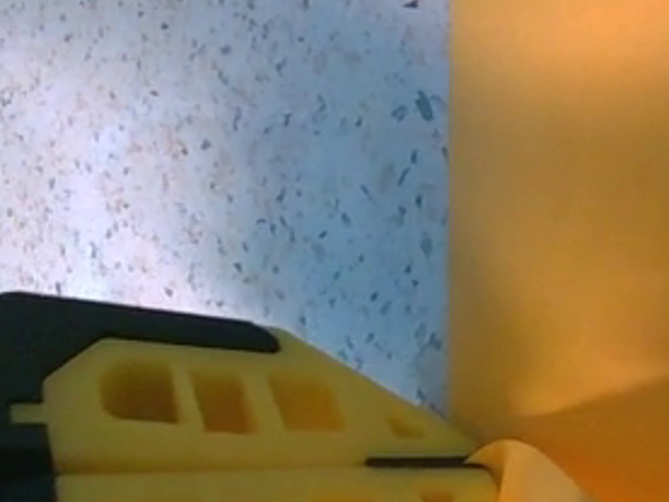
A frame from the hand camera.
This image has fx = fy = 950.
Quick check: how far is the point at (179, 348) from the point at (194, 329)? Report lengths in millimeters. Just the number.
5

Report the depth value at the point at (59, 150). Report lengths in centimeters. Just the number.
26.0

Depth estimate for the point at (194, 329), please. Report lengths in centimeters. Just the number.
13.3

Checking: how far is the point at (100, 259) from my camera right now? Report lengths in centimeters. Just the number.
24.7

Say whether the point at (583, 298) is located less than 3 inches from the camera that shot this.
No.

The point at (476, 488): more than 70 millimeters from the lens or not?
Yes.

